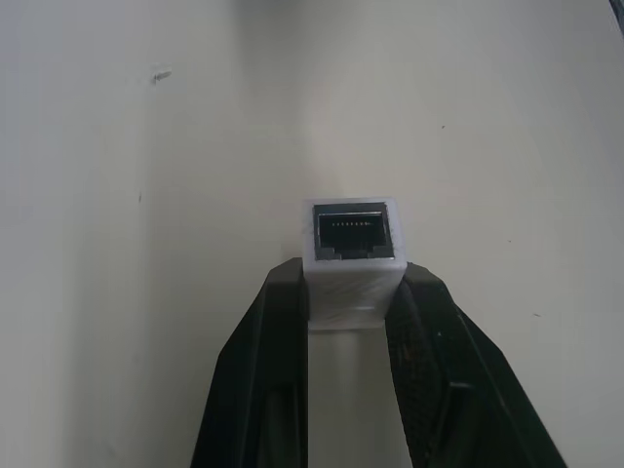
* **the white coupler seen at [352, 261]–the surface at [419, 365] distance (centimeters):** 2.3
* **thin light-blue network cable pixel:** Thin light-blue network cable not found.
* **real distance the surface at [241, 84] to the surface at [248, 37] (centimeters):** 2.2
